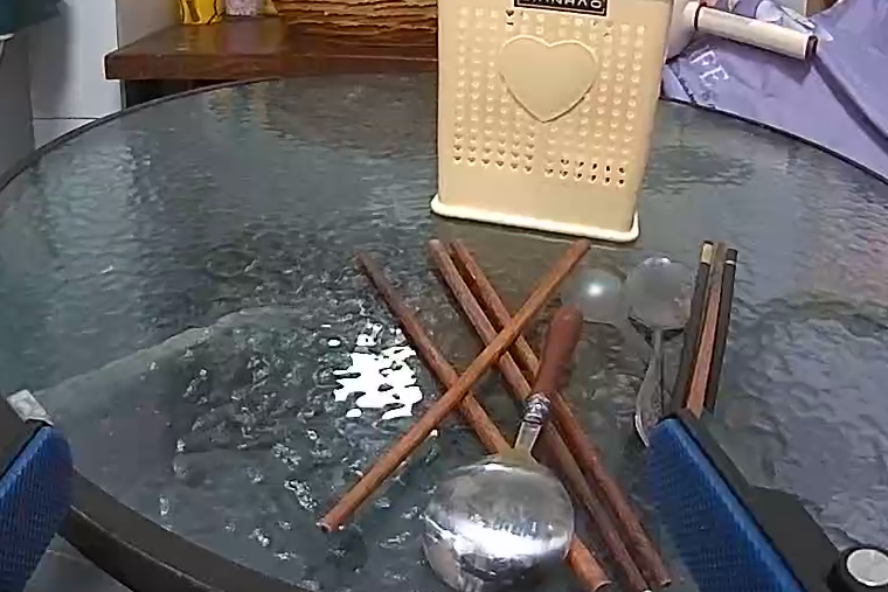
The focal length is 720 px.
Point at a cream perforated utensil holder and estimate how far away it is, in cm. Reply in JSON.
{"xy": [547, 58], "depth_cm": 39.4}
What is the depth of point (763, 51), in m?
0.870
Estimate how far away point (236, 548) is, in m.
0.210
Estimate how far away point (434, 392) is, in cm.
29.1
